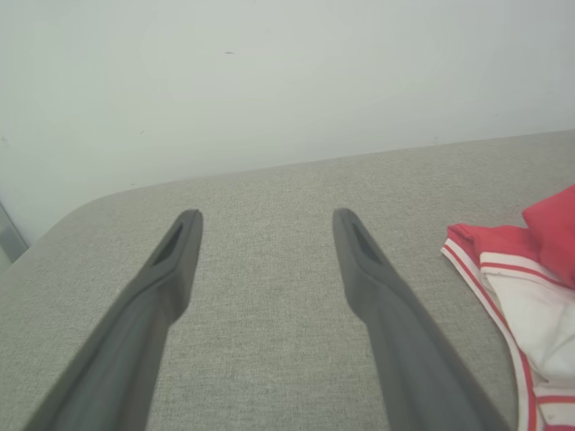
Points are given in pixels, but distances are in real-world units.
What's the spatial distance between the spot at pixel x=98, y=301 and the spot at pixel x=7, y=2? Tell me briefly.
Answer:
61.4 cm or so.
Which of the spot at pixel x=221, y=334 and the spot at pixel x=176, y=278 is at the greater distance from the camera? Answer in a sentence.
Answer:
The spot at pixel x=221, y=334 lies farther out.
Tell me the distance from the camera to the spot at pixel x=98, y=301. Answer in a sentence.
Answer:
The camera is 30.3 cm from the spot at pixel x=98, y=301.
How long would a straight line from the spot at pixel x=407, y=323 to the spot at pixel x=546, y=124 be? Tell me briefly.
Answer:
Approximately 78.1 cm.
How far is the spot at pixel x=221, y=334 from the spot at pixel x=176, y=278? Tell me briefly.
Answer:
Around 18.4 cm, point to point.
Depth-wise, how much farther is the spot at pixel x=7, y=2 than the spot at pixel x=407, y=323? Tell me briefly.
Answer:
By about 46.8 cm.
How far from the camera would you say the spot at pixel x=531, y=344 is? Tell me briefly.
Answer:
Depth: 19.8 cm.
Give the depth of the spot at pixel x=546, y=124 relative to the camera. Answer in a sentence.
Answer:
I'd say 63.9 cm.
